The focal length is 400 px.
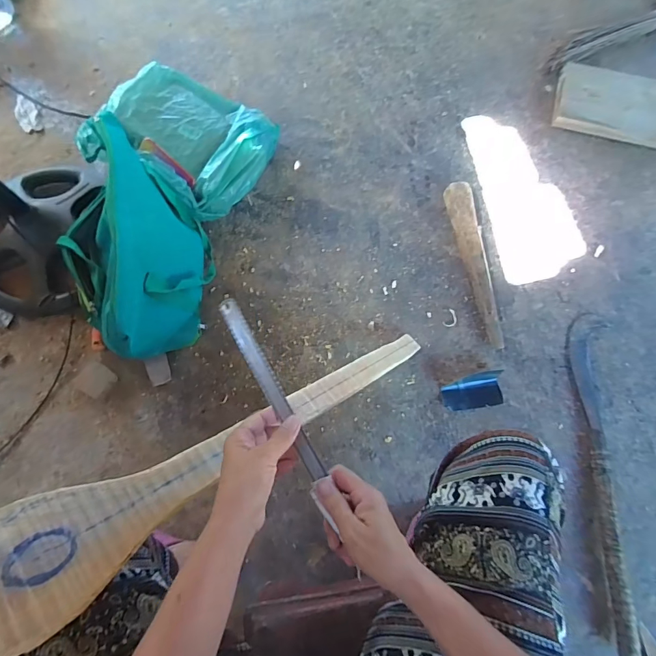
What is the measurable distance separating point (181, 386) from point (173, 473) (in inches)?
16.36

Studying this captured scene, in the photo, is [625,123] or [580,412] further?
[625,123]

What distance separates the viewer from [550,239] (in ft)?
3.30

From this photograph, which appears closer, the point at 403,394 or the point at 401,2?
the point at 403,394

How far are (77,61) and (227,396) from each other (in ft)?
3.64

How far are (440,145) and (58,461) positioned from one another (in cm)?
118.1

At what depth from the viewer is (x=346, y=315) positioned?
0.92 m

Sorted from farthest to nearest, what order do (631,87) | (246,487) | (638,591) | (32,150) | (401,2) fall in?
(401,2)
(631,87)
(32,150)
(638,591)
(246,487)

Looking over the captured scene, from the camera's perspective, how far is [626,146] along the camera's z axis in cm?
109.0

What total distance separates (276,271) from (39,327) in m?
0.55

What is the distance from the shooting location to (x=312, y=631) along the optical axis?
19.44 inches

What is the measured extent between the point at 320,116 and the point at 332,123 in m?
0.04

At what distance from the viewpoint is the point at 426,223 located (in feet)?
3.31

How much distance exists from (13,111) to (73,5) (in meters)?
0.44

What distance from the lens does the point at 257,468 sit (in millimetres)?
374

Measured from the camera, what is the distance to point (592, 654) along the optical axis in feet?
2.51

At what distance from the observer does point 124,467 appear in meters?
0.80

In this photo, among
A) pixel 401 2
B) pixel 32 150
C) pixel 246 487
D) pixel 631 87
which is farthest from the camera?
pixel 401 2

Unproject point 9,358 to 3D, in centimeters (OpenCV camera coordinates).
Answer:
(-70.9, 6.9, 85.5)

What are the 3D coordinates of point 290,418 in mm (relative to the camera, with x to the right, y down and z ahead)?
(-42, 98, 439)

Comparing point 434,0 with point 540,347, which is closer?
point 540,347

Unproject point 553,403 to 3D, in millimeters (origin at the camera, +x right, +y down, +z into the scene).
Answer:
(483, 160, 893)

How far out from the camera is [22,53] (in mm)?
1122
